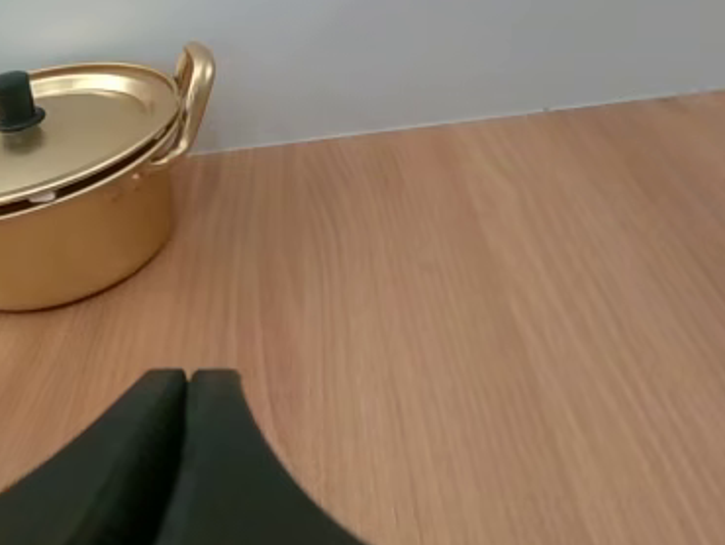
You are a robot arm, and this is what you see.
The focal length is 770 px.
What's the distance from my viewpoint to the point at (569, 387) in centimetres? No need to be exact.
30
What's the depth of the pot near (44, 253) in this frame in centimetres? No need to be exact.
35
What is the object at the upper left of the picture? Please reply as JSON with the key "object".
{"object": "cooking pot"}
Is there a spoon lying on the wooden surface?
No, there is no spoon on the wooden surface.
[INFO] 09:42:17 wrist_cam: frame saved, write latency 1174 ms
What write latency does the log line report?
1174 ms
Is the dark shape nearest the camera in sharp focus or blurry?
Blurry
Quick one: depth of the small black knob near (10, 104) in centimetres? No need to be exact.
36
